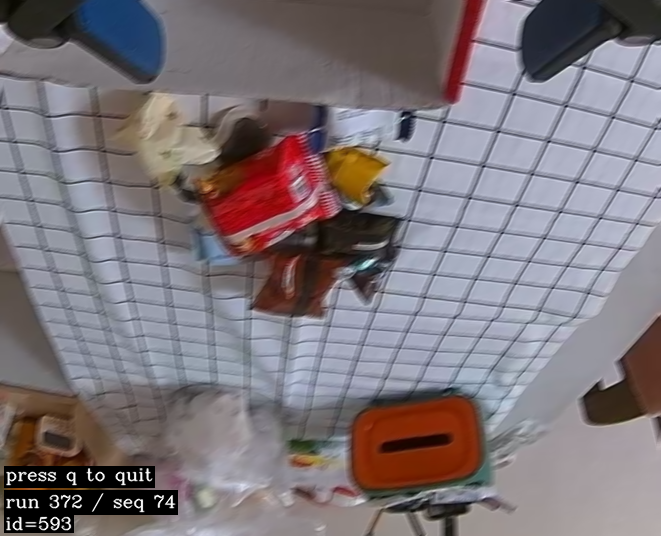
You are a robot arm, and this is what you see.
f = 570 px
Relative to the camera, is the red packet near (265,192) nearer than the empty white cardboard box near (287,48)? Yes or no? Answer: no
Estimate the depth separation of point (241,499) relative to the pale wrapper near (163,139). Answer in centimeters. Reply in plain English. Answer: Something like 34.8 cm.
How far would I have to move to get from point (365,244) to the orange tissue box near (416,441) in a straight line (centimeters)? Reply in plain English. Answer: It's about 37.1 cm.
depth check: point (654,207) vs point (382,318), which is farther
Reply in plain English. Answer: Point (382,318).
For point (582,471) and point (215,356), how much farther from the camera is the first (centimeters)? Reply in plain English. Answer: My estimate is 43.6 cm.
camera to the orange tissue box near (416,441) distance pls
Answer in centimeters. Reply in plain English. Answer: The orange tissue box near (416,441) sits about 75.1 cm away.
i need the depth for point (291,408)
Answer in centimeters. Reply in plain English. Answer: 84.3 cm, roughly.
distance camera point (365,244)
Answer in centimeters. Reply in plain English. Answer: Around 50.3 cm.
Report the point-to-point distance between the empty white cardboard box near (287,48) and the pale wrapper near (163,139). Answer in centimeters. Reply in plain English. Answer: Close to 13.8 cm.
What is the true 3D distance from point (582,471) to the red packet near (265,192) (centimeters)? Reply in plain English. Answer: approx 111.3 cm
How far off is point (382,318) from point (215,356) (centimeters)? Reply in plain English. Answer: I get 23.3 cm.
